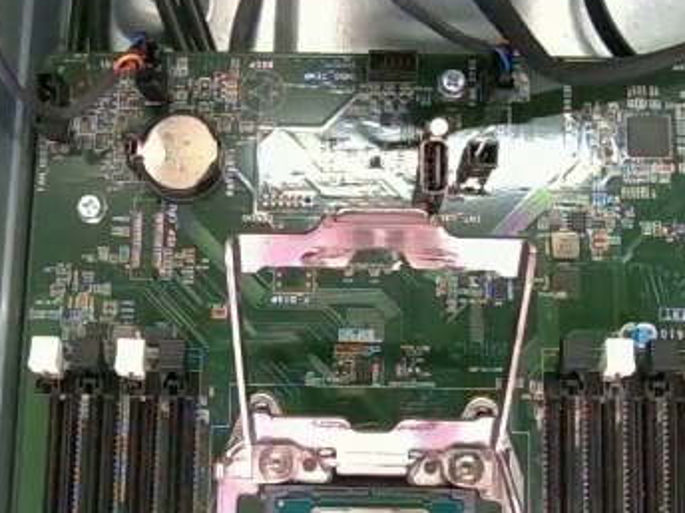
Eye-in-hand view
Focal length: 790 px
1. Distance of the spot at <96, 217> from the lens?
The spot at <96, 217> appears at a camera distance of 208 millimeters.
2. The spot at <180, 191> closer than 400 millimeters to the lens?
yes
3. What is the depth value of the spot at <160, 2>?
The estimated depth of the spot at <160, 2> from the camera is 230 millimeters.
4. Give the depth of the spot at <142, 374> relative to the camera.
The spot at <142, 374> is at a depth of 184 millimeters.
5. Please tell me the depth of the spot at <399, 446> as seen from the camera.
Relative to the camera, the spot at <399, 446> sits at a depth of 189 millimeters.
